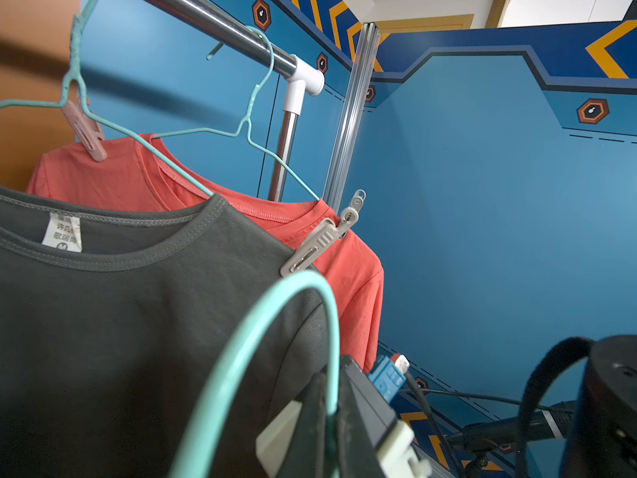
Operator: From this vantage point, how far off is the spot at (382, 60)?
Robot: roughly 71.7 centimeters
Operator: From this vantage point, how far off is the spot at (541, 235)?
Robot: roughly 52.6 centimeters
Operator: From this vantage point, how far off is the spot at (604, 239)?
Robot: roughly 46.8 centimeters
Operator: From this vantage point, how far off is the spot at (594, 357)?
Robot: roughly 9.5 centimeters
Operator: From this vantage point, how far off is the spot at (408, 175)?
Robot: roughly 69.3 centimeters
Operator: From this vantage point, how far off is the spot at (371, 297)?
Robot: roughly 31.9 centimeters
